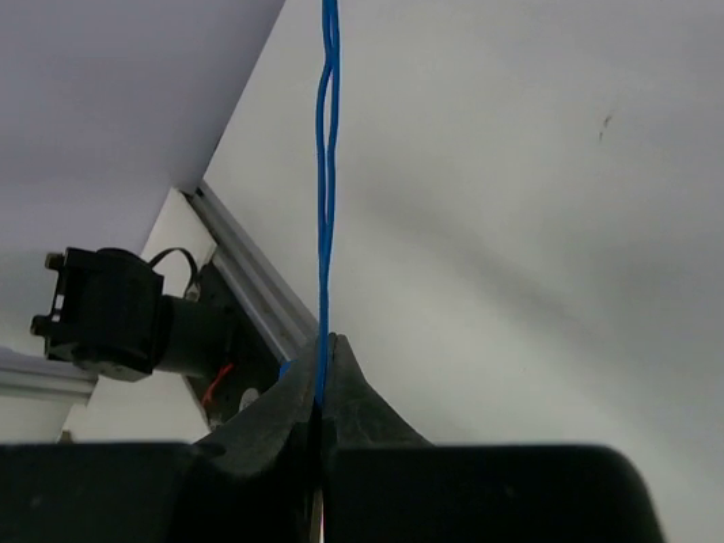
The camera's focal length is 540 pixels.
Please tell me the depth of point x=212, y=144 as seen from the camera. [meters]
I'd say 0.659m.
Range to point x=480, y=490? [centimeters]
3.2cm, roughly.
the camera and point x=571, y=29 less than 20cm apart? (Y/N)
N
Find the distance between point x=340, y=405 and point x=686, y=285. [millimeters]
173mm or so.
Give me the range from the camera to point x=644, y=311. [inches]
Close to 8.5in.
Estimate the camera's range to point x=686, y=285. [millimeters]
Its depth is about 208mm.
